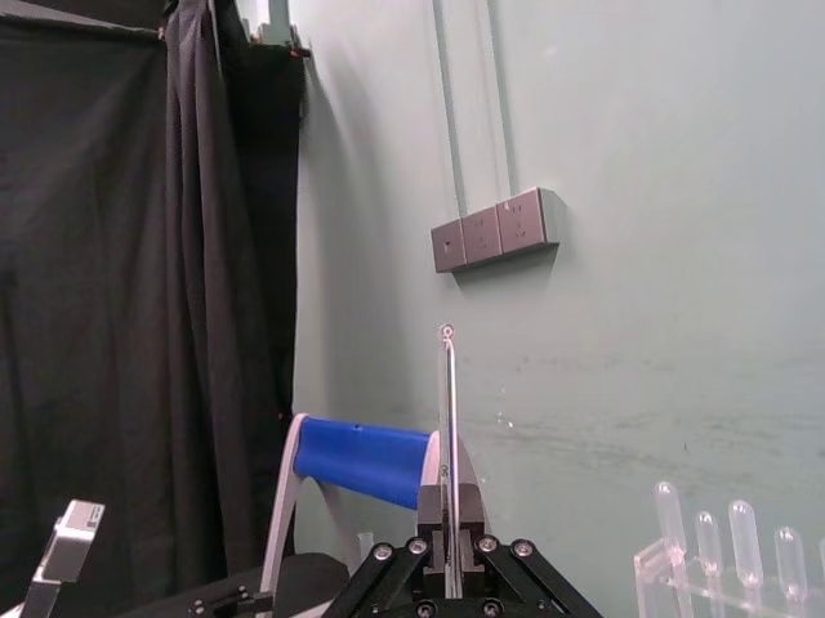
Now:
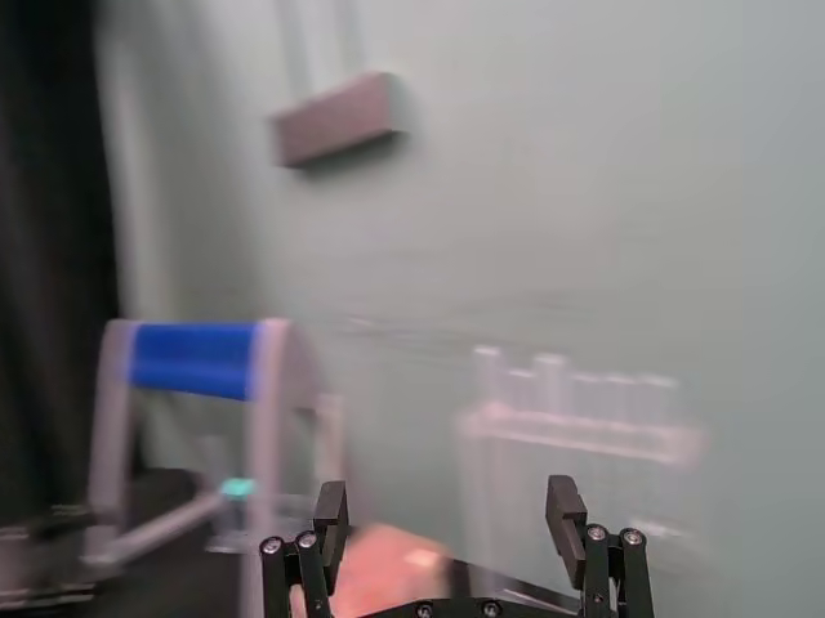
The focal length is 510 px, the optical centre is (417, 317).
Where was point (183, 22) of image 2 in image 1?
[361, 150]
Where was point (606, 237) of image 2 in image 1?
[794, 357]
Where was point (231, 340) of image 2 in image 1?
[400, 447]
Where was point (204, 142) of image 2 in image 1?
[370, 249]
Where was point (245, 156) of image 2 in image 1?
[405, 262]
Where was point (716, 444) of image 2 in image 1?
out of view
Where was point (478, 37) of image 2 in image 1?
[639, 156]
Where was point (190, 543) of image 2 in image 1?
out of view
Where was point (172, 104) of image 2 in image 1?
[345, 217]
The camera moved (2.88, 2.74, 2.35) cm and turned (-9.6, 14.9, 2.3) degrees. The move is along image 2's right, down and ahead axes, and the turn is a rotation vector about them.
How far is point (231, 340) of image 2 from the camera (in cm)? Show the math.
Same point in image 1: (400, 447)
Lens distortion: small
Corrected for the turn = (400, 447) rotated by (9.6, -14.9, -2.3) degrees = (269, 365)
Shift in x = 269 - 231 = 38 px
Pixels from centre = 269 - 417 = -148 px
Depth = (focal length × move right - pixels from centre × move ahead) / shift = (510 × 2.88 - (-148) × 2.35) / 38 = (1468.8 - (-347.8)) / 38 = 1816.6 / 38 = 47.8 cm
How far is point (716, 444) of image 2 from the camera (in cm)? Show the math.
Same point in image 1: out of view, so can't triangulate
Estimated depth ≈ 59.4 cm
